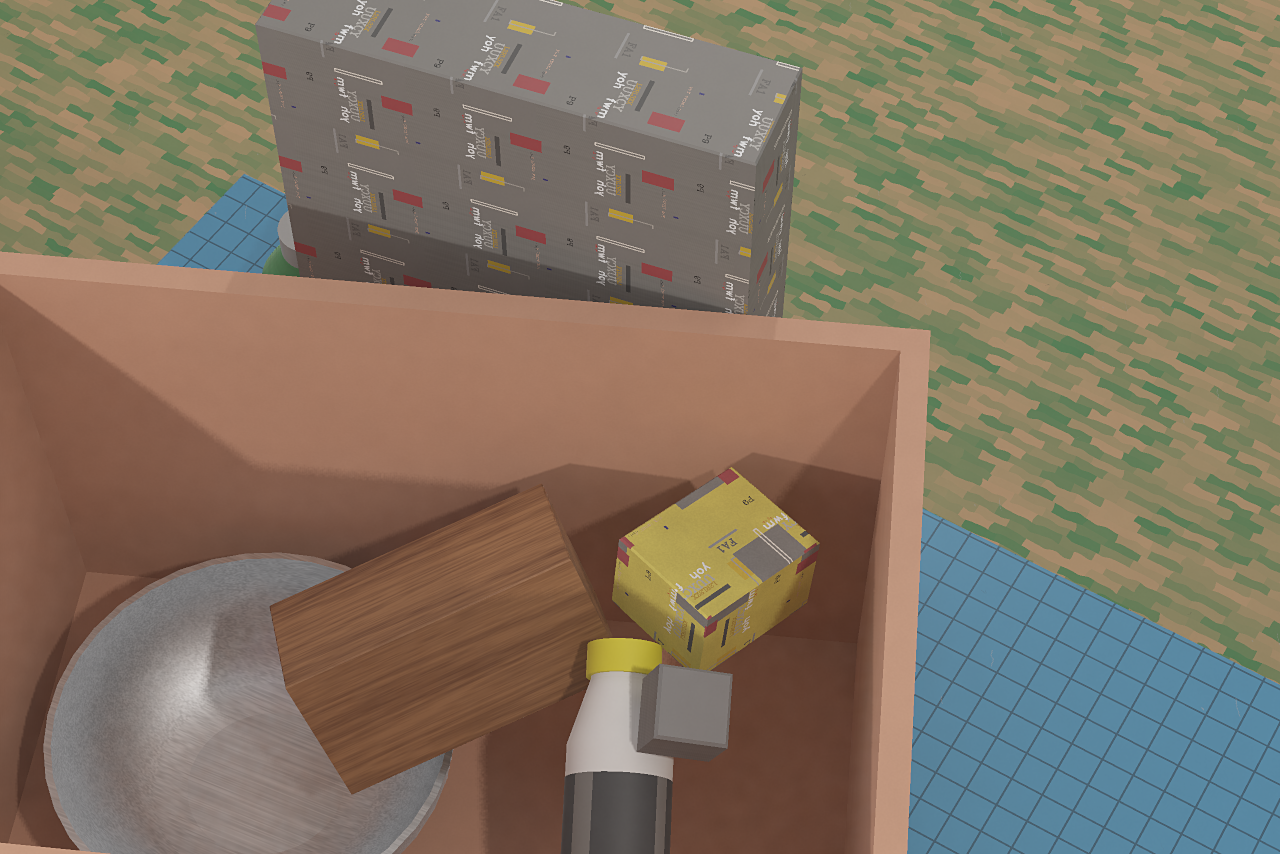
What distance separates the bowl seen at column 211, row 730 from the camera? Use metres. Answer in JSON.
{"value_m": 1.047}
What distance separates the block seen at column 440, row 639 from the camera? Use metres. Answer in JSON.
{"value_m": 0.935}
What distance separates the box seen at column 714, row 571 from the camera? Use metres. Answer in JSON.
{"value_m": 0.919}
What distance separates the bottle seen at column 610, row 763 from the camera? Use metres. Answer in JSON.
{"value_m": 0.912}
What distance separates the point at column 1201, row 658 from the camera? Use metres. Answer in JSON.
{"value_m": 1.078}
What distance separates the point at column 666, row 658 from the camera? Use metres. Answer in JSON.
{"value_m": 1.074}
